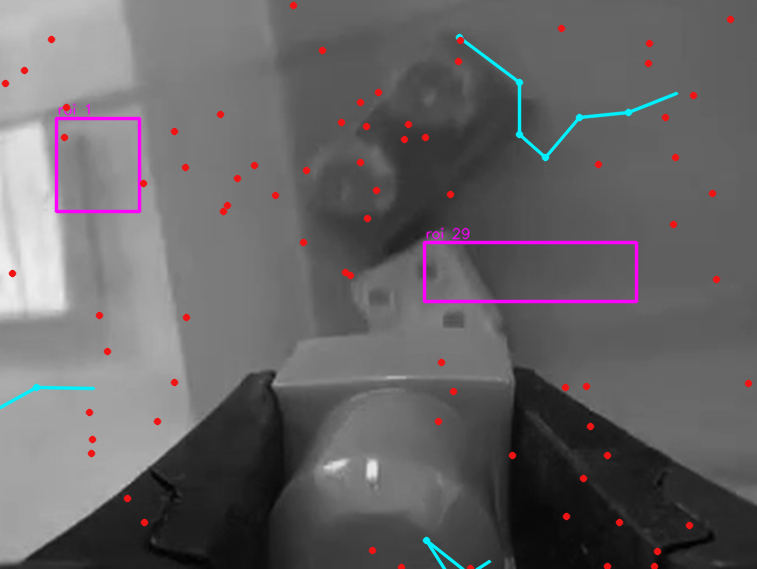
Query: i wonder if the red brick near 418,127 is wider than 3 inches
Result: nope
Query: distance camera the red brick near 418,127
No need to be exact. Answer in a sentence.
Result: From the viewpoint of this photo, the red brick near 418,127 is 8 inches away.
